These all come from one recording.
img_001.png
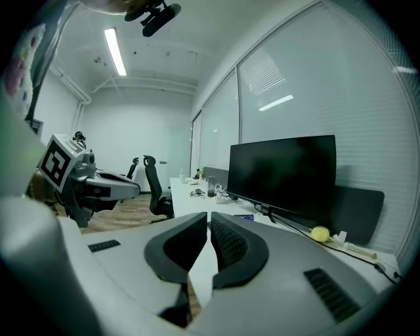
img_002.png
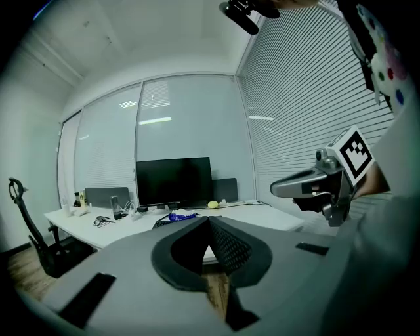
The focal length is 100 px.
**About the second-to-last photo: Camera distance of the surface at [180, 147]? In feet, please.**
about 10.4 feet

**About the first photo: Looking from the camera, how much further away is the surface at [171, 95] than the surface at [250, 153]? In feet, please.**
about 7.8 feet

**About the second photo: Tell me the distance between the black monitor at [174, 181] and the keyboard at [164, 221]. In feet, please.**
about 1.0 feet

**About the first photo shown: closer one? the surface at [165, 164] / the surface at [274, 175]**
the surface at [274, 175]

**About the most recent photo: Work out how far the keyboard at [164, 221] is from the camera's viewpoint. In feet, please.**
about 1.8 feet

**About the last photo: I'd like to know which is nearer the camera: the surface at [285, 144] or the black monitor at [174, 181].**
the surface at [285, 144]

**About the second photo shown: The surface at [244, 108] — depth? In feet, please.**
about 3.5 feet

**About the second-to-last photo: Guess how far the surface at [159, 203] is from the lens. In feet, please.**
about 4.1 feet

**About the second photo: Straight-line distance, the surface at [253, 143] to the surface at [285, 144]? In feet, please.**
about 1.5 feet

